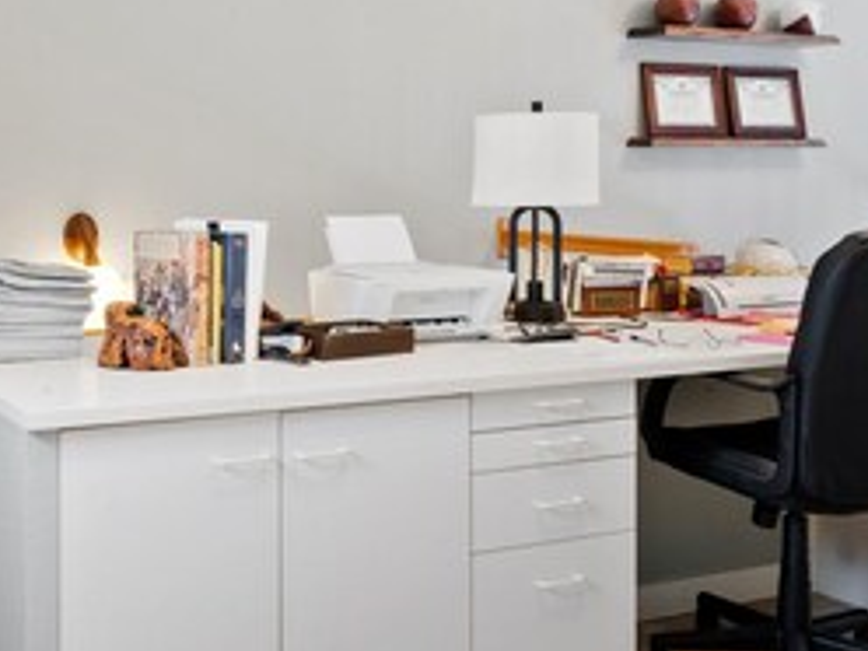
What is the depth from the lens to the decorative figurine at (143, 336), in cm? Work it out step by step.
Edges: (97, 356), (188, 356)
Physical span parallel to the image plane ~ 17.8 cm
Apparent span = 188 - 97 = 91 px
Focal length ~ 1270 px
Distance from the camera = focal length * physical span / apparent span = 1270 * 17.8 / 91 = 248.4 cm
